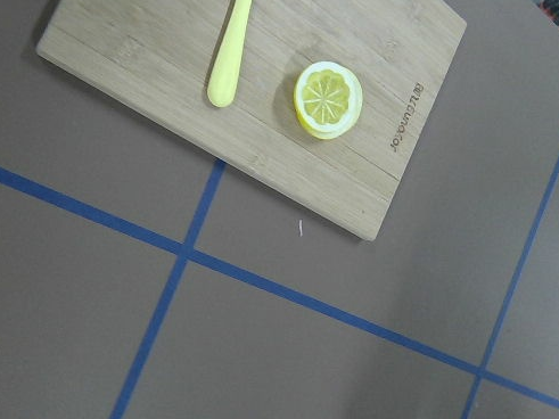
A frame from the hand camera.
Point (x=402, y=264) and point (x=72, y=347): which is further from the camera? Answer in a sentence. That would be point (x=402, y=264).
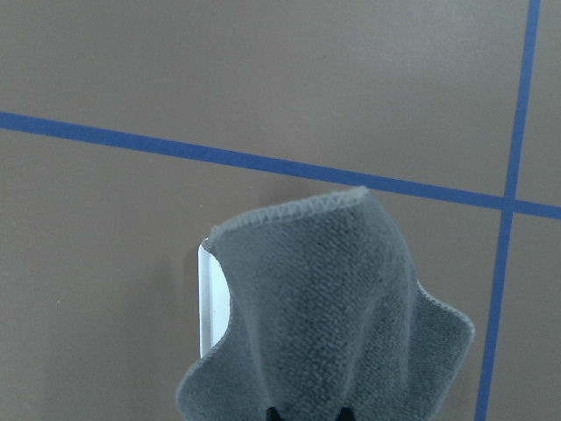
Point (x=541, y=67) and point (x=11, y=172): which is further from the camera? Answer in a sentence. That would be point (x=541, y=67).
